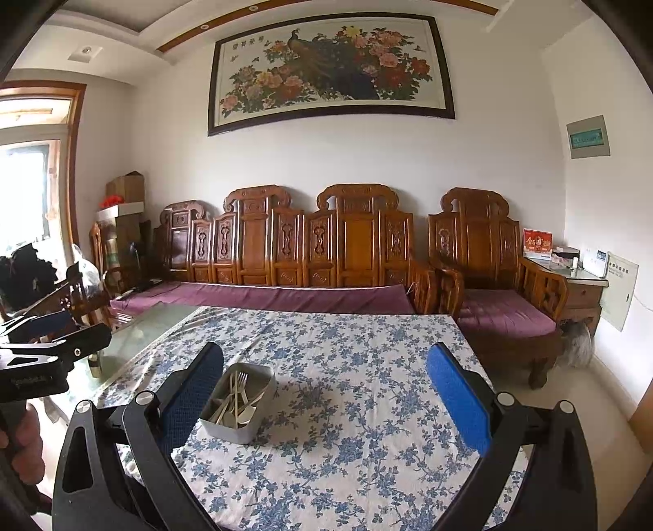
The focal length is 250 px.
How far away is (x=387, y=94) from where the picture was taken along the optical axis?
1330 mm

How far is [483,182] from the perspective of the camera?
1.38 m

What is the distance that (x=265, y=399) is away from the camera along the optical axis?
0.49 meters

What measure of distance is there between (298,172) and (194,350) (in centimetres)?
131.9

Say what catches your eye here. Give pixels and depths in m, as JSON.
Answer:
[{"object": "fork", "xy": [242, 382], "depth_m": 0.546}, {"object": "grey metal tray", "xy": [229, 431], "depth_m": 0.386}, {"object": "blue-flowered tablecloth", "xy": [347, 368], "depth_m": 0.650}]

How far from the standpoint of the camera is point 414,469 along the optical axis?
1.086ft

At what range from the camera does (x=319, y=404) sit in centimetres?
52.0

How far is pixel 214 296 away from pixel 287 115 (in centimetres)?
132.5

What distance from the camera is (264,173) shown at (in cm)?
164.7

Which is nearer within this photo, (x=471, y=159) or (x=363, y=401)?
(x=363, y=401)

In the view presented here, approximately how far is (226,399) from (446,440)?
0.48m

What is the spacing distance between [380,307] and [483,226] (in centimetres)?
91.3

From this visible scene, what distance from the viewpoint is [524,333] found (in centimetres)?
87.7

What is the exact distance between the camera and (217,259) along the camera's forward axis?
1.76 meters

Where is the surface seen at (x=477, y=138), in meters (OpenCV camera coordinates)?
(1.048, -0.941, 1.302)

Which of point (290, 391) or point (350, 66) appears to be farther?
point (350, 66)

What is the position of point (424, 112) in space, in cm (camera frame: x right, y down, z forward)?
(66.1, -108.7, 132.3)
